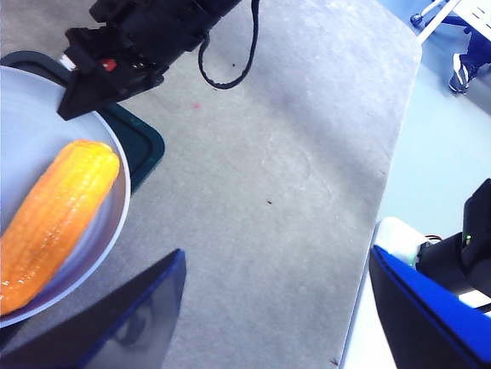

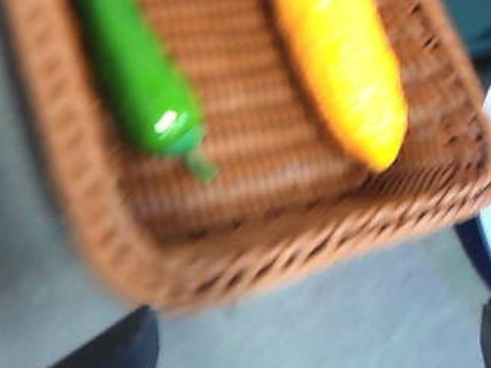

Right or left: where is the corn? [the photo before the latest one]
Left.
